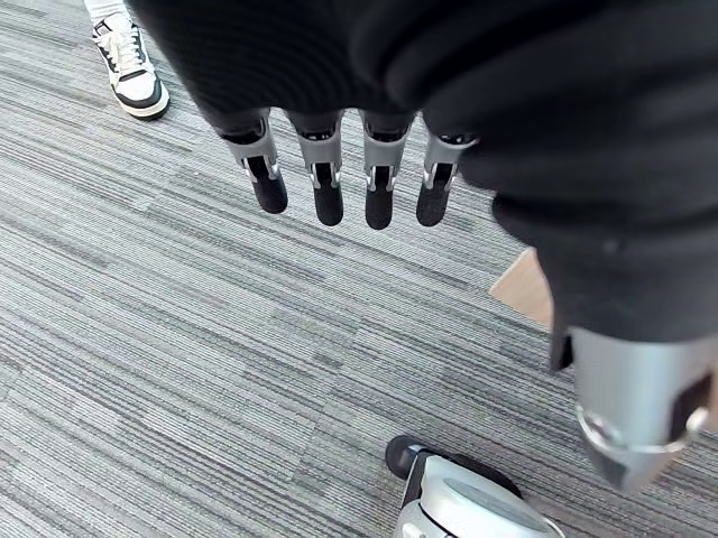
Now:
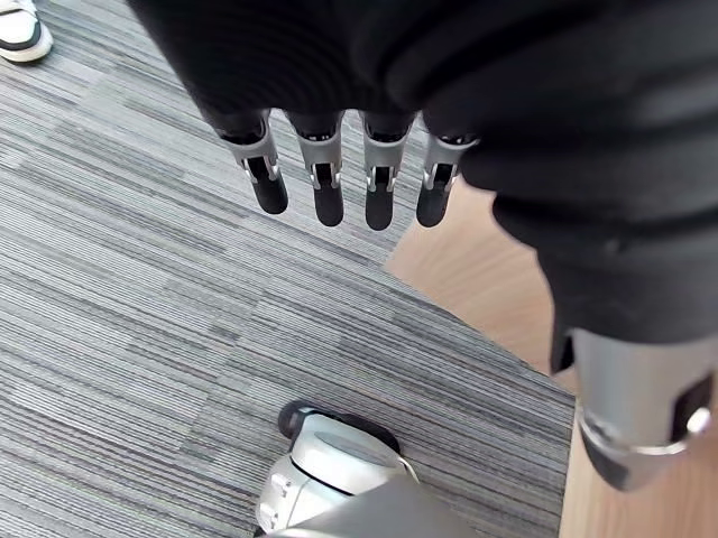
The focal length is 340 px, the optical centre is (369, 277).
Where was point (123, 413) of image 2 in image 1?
[240, 439]
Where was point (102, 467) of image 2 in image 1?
[221, 494]
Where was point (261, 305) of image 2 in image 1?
[361, 333]
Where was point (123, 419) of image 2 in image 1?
[240, 446]
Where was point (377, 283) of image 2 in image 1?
[479, 308]
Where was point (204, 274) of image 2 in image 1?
[307, 302]
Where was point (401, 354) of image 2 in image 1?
[513, 389]
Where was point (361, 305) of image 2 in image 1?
[464, 333]
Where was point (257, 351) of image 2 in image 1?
[360, 380]
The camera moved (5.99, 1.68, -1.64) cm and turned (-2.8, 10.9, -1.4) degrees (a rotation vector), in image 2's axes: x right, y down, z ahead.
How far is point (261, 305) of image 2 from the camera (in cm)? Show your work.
In image 1: (361, 333)
Lens distortion: small
Corrected for the turn = (361, 333) rotated by (2.8, -10.9, 1.4) degrees = (294, 316)
Disparity in x = 294 − 261 = 33 px
Pixels from centre = 294 − 369 = -75 px
Depth = (focal length × move right − pixels from centre × move ahead) ÷ disparity = (340 × 5.99 − (-75) × (-1.64)) ÷ 33 = (2036.6 − 123) ÷ 33 = 1913.6 ÷ 33 = 58.0 cm
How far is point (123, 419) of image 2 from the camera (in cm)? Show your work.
In image 1: (240, 446)
Lens distortion: small
Corrected for the turn = (240, 446) rotated by (2.8, -10.9, 1.4) degrees = (159, 437)
Disparity in x = 159 − 123 = 36 px
Pixels from centre = 159 − 369 = -210 px
Depth = (focal length × move right − pixels from centre × move ahead) ÷ disparity = (340 × 5.99 − (-210) × (-1.64)) ÷ 36 = (2036.6 − 344.4) ÷ 36 = 1692.2 ÷ 36 = 47.0 cm
